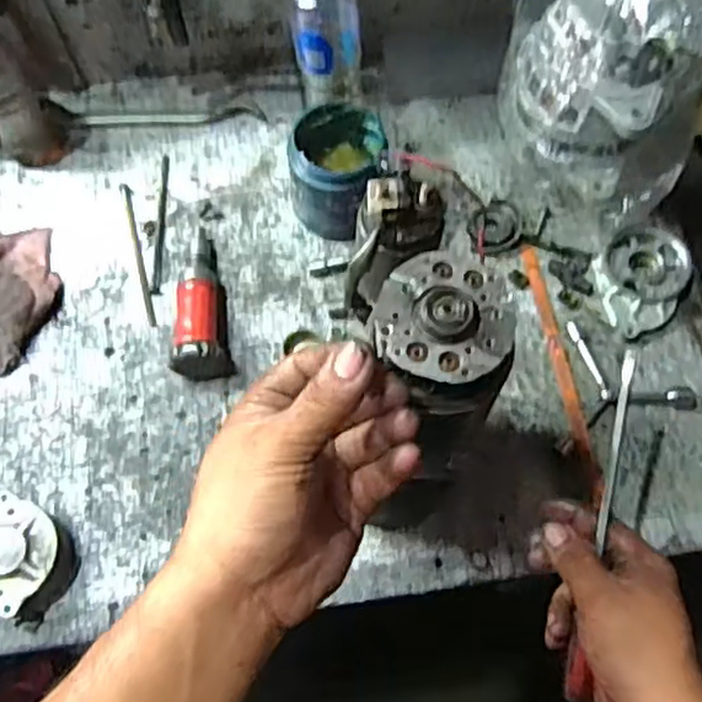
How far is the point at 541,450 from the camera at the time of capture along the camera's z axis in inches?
26.77

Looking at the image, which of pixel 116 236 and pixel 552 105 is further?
pixel 116 236

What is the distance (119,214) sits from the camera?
0.776 m

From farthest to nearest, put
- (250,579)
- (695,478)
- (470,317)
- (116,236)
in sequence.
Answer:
(116,236) > (695,478) > (470,317) > (250,579)

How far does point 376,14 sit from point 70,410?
1.672ft

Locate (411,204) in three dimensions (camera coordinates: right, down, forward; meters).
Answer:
(0.036, -0.088, 0.459)

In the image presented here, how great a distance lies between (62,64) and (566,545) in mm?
702

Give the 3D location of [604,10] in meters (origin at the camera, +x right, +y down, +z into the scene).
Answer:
(0.205, -0.275, 0.618)

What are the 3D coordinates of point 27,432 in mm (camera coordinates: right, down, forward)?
(-289, 73, 682)

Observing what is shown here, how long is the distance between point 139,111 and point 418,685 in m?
1.176

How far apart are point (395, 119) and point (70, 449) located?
475mm

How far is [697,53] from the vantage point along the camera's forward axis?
22.66 inches

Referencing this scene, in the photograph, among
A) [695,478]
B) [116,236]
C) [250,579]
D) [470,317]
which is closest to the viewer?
[250,579]

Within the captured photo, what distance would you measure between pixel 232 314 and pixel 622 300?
372 mm

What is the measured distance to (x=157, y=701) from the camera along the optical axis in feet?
1.085

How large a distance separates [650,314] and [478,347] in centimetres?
41.1

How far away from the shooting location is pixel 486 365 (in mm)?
371

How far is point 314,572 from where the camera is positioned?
1.175 feet

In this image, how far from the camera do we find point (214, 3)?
76.7cm

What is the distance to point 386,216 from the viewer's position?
45.8 cm

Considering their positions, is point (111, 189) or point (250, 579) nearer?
point (250, 579)

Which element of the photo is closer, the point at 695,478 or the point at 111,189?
the point at 695,478

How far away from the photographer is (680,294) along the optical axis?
0.731 metres
